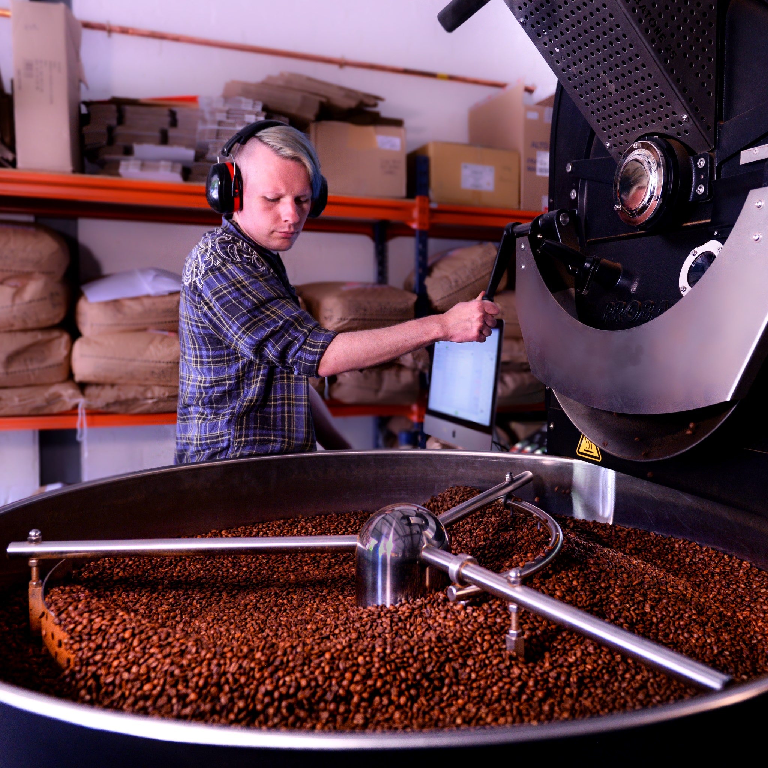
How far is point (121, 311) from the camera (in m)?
2.03
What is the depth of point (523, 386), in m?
2.39
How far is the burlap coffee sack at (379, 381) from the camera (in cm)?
233.4
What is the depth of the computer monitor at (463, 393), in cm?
171.3
